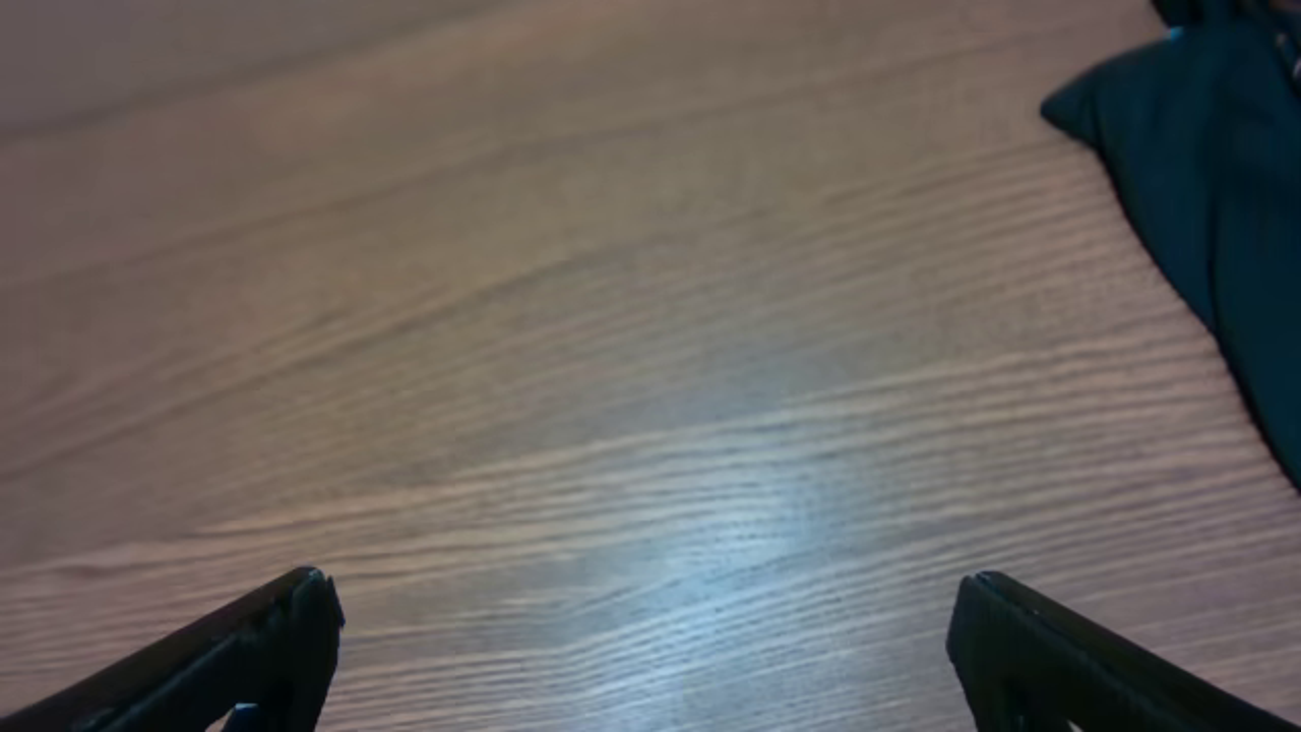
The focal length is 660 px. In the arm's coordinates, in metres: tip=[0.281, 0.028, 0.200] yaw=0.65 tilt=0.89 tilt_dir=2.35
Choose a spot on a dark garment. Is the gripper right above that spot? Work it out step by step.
Dark garment: pixel (1186, 110)
Spot straight below the gripper: (722, 656)
Gap right in the picture ≈ 0.252 m
Gap up in the picture ≈ 0.257 m
Picture right, in the arm's axes = (cos(yaw), sin(yaw)) = (cos(0.65), sin(0.65)) = (0.796, 0.605)
Picture up, in the arm's axes = (-sin(yaw), cos(yaw)) = (-0.605, 0.796)
Move = gap right × picture right + gap up × picture up = 0.252 × (0.796, 0.605) + 0.257 × (-0.605, 0.796) = (0.045, 0.357) m
Goal = tip + move = (0.281, 0.028) + (0.045, 0.357) = (0.326, 0.385) m
Distance to move = √(0.045² + 0.357²) = 0.360 m
Lined up (within 0.02 m)? 0.360 ≥ 0.02, so no
